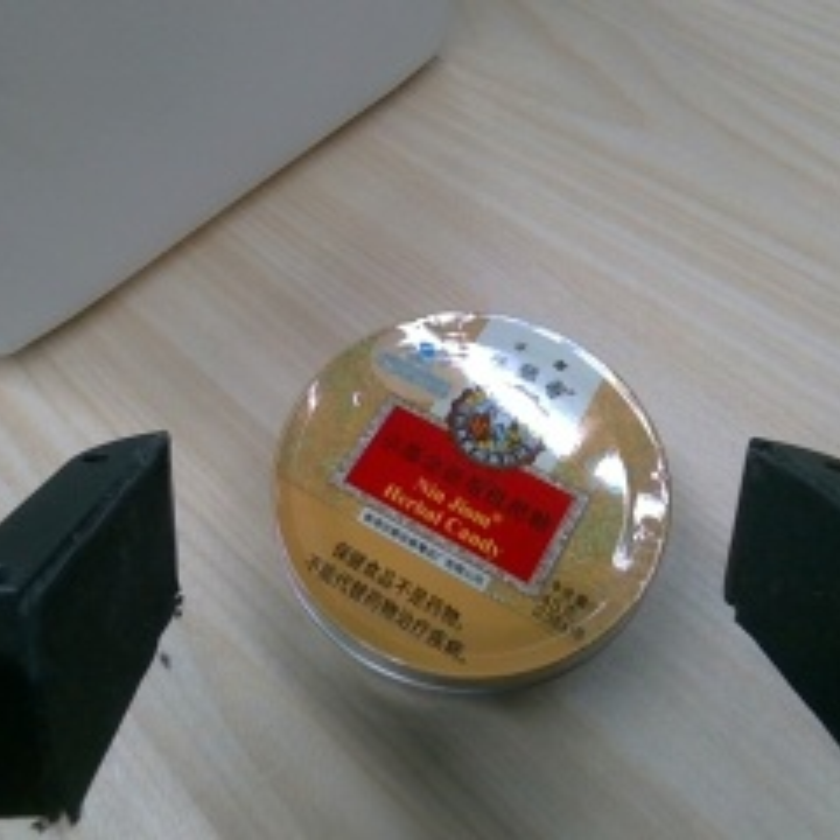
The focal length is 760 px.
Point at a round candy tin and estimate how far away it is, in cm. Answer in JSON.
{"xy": [474, 495], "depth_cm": 13.1}
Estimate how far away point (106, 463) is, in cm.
8.8
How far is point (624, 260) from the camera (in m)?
0.18
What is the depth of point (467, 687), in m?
0.12
